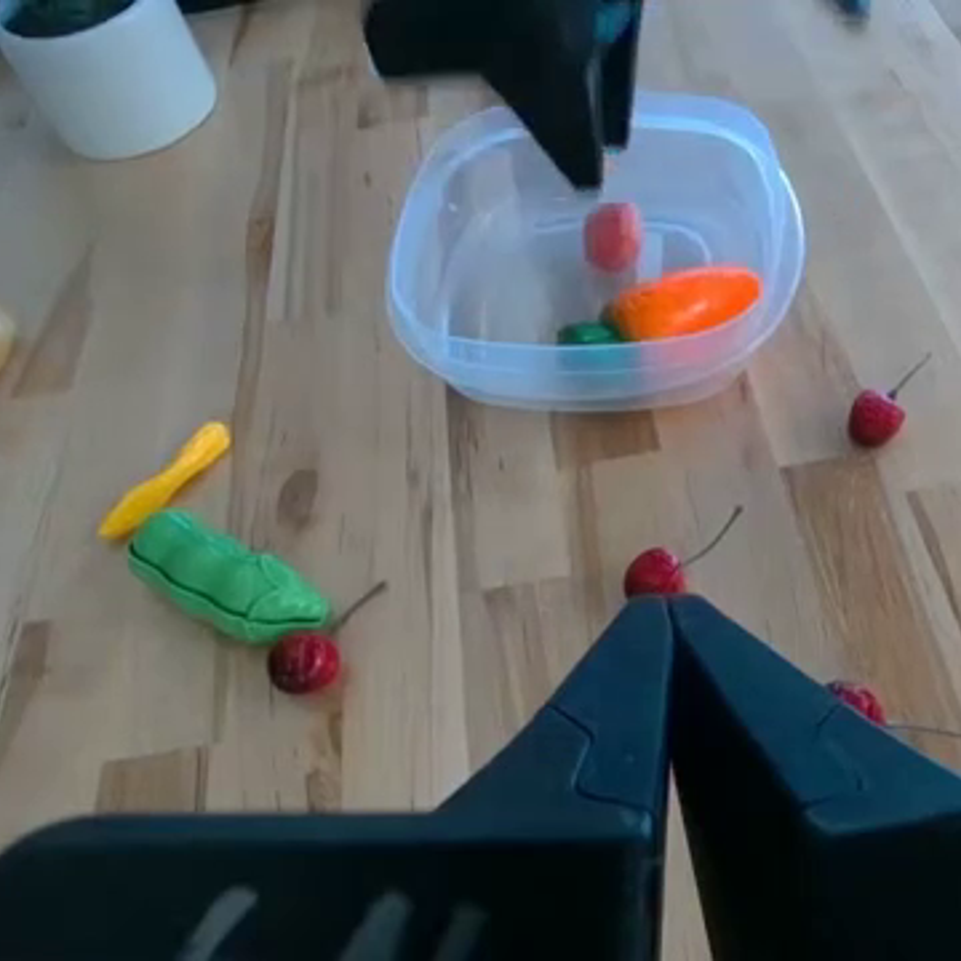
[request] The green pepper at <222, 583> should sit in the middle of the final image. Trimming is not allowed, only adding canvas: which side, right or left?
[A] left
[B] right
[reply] A
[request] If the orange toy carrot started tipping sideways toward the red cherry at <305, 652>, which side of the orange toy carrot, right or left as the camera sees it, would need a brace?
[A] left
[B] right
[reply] A
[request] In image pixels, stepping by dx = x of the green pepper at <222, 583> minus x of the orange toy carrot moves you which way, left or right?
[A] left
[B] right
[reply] A
